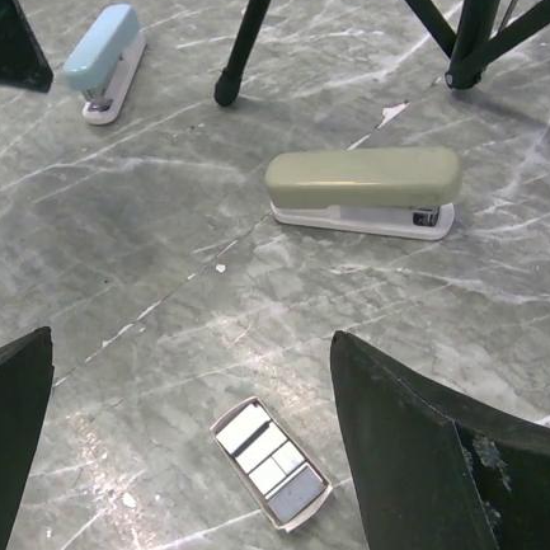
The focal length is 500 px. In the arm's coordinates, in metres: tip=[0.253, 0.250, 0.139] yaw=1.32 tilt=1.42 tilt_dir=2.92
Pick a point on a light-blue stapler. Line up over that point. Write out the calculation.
Light-blue stapler: at (100, 69)
Where the gripper would land: (256, 440)
Gap right in the picture ≈ -0.098 m
Gap up in the picture ≈ 0.268 m
Picture right, in the arm's axes = (cos(yaw), sin(yaw)) = (cos(1.32), sin(1.32)) = (0.248, 0.969)
Picture up, in the arm's axes = (-sin(yaw), cos(yaw)) = (-0.969, 0.248)
Move = gap right · picture right + gap up · picture up = -0.098 · (0.248, 0.969) + 0.268 · (-0.969, 0.248) = (-0.284, -0.028) m
Goal = tip + move = (0.253, 0.250) + (-0.284, -0.028) = (-0.031, 0.222) m
Length of the move = √((-0.284)² + (-0.028)²) = 0.285 m
Lined up before moving (within 0.02 m)? 0.285 ≥ 0.02, so no
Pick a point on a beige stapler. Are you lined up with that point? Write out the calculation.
Beige stapler: at (377, 191)
Where the gripper would land: (256, 440)
Gap right in the picture ≈ 0.077 m
Gap up in the picture ≈ 0.116 m
Picture right, in the arm's axes = (cos(yaw), sin(yaw)) = (cos(1.32), sin(1.32)) = (0.248, 0.969)
Picture up, in the arm's axes = (-sin(yaw), cos(yaw)) = (-0.969, 0.248)
Move = gap right · picture right + gap up · picture up = 0.077 · (0.248, 0.969) + 0.116 · (-0.969, 0.248) = (-0.093, 0.103) m
Goal = tip + move = (0.253, 0.250) + (-0.093, 0.103) = (0.160, 0.353) m
Length of the move = √((-0.093)² + 0.103²) = 0.139 m
Lined up (within 0.02 m)? 0.139 ≥ 0.02, so no
